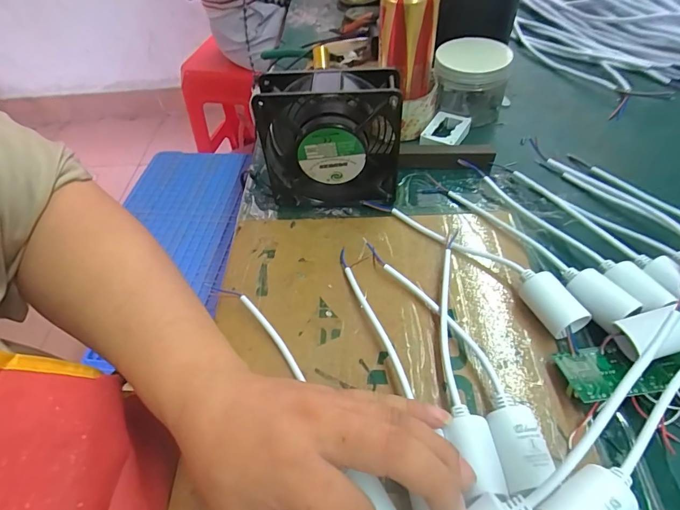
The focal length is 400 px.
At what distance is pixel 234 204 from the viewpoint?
84.0 cm

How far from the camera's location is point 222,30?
1075 mm

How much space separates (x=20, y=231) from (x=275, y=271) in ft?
0.591

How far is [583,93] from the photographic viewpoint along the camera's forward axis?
0.490m

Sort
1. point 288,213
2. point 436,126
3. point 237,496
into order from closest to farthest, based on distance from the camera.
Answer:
point 237,496
point 288,213
point 436,126

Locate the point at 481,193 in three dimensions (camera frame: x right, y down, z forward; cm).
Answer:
(14.1, -6.2, 40.4)

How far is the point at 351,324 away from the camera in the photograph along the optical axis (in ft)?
1.034

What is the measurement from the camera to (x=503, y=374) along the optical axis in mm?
281

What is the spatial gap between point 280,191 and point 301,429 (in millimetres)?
251

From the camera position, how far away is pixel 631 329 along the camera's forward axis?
26.5 centimetres

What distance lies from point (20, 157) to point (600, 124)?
548 mm

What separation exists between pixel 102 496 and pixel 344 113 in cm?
30.8

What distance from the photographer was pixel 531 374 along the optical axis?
280mm

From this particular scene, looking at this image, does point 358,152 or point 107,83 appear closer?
point 358,152

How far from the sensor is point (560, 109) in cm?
47.7

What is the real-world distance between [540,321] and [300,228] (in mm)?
218

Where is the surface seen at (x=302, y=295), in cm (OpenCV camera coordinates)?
(-3.2, 3.4, 33.8)

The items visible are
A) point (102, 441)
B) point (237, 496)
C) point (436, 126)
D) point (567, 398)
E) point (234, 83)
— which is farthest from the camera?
point (234, 83)

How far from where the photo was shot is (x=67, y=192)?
283 millimetres

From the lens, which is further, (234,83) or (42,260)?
(234,83)

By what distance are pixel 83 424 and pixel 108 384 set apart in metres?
0.040

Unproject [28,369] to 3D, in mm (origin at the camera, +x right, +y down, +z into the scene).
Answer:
(-161, 59, 208)

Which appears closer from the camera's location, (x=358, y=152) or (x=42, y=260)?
(x=42, y=260)
